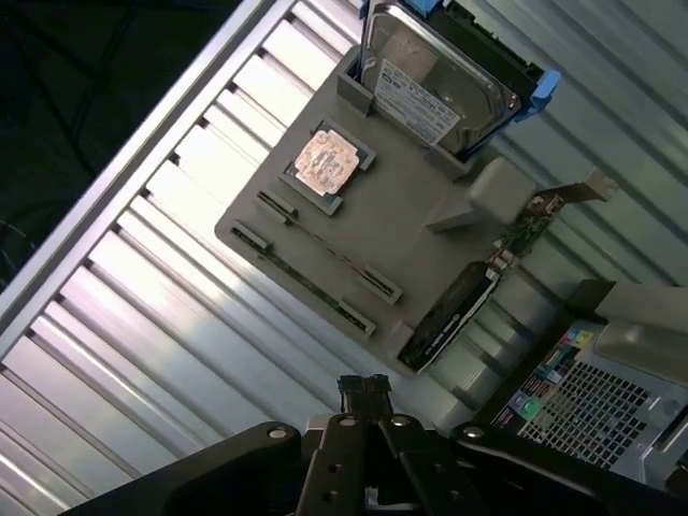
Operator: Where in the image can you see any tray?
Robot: (414, 215)
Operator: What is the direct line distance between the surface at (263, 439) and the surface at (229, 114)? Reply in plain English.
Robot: I get 33 centimetres.
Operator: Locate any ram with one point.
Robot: (329, 249)
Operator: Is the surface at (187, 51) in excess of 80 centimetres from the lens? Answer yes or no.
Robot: yes
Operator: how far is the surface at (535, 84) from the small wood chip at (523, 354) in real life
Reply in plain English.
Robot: The camera can't see the small wood chip from here.
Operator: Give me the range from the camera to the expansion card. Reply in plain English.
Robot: About 29 centimetres from the camera.
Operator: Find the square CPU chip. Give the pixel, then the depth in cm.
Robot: (327, 163), 35 centimetres
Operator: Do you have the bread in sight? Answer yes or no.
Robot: no
